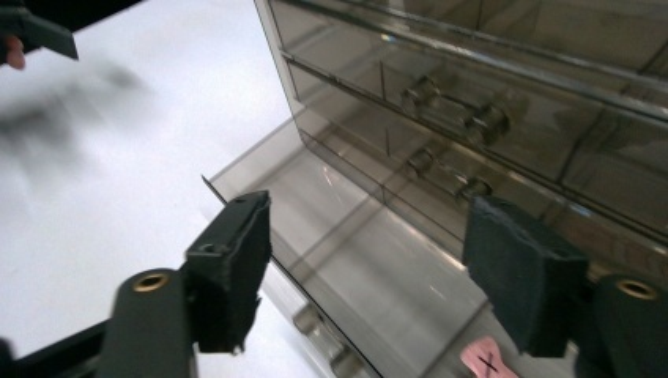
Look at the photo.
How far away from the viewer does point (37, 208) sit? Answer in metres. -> 0.257
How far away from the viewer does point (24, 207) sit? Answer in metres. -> 0.261
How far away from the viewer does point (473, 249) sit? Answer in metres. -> 0.096
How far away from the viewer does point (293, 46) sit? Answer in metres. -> 0.173
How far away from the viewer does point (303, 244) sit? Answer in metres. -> 0.188
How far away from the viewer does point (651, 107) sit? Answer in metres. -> 0.074
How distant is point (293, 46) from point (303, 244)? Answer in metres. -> 0.104
